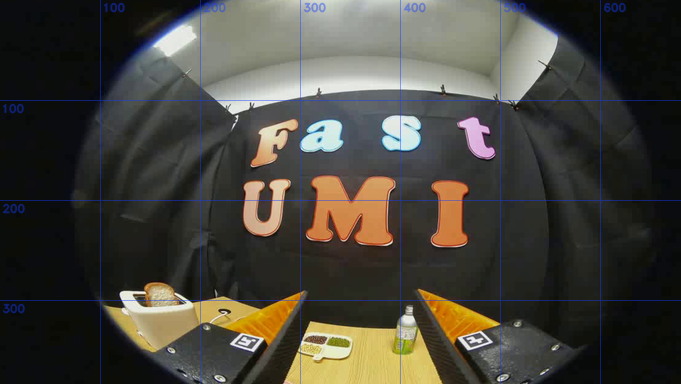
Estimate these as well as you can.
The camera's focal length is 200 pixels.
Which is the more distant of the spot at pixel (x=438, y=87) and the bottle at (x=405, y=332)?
the spot at pixel (x=438, y=87)

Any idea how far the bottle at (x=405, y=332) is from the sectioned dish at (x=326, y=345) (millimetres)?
233mm

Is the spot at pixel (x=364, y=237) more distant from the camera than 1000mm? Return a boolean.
false

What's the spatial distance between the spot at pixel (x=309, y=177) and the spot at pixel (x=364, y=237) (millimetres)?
416mm

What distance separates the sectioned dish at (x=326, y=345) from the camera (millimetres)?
401mm

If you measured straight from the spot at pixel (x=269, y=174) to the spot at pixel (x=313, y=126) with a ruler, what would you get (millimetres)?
396mm

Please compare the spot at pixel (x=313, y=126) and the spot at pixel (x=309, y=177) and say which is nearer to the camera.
the spot at pixel (x=309, y=177)

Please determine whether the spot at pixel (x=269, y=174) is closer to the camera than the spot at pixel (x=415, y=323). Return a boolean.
false

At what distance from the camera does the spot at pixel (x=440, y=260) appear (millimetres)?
666mm

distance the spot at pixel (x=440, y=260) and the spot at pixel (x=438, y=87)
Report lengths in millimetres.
1316mm

